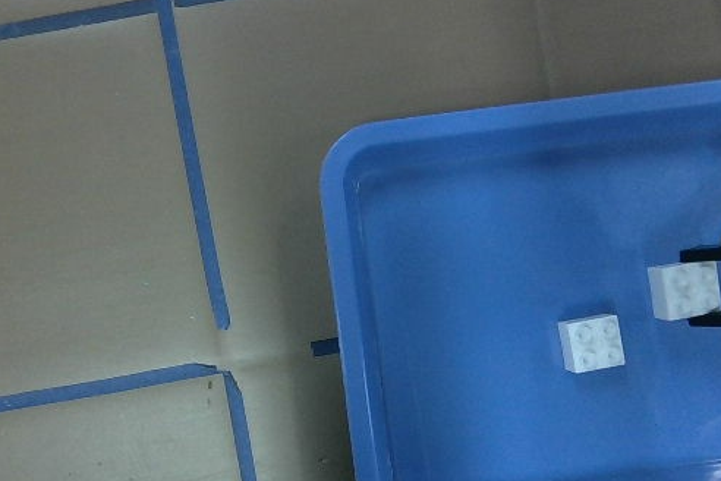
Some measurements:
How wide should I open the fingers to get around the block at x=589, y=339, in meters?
0.036
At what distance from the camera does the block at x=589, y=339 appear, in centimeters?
42.8
